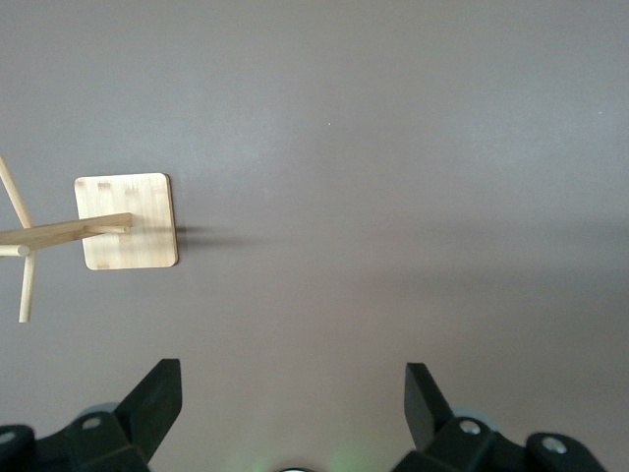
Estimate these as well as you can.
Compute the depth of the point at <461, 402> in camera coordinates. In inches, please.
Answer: 27.0 inches
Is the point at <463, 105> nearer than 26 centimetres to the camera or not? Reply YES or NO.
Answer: NO
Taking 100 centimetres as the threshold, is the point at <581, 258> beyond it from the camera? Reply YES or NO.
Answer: NO
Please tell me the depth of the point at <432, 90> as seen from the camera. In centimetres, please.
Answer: 60.8 centimetres
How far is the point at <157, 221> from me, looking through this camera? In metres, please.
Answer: 0.641 metres
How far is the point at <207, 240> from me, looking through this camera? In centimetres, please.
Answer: 65.5 centimetres
